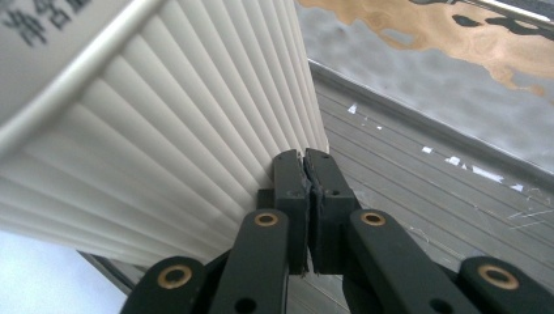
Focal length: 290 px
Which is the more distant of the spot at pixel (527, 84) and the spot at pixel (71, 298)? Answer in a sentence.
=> Of the pair the spot at pixel (527, 84) and the spot at pixel (71, 298), the one farther out is the spot at pixel (71, 298).
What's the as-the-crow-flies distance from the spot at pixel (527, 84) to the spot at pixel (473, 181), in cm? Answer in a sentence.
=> Going straight from the spot at pixel (527, 84) to the spot at pixel (473, 181) covers 5.6 cm.
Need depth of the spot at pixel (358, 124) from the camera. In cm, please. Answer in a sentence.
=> The range from the camera to the spot at pixel (358, 124) is 17.5 cm.
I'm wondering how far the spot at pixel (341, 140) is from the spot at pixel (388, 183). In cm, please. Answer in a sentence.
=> From the spot at pixel (388, 183) to the spot at pixel (341, 140) it is 3.7 cm.
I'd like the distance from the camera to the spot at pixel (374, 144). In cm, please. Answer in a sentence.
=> The distance between the camera and the spot at pixel (374, 144) comes out to 17.0 cm.
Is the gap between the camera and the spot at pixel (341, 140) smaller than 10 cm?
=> No
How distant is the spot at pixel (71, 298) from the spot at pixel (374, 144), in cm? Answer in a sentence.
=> Going straight from the spot at pixel (374, 144) to the spot at pixel (71, 298) covers 18.5 cm.
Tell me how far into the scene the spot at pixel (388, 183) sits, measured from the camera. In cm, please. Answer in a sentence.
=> The camera sees the spot at pixel (388, 183) at a depth of 16.0 cm.
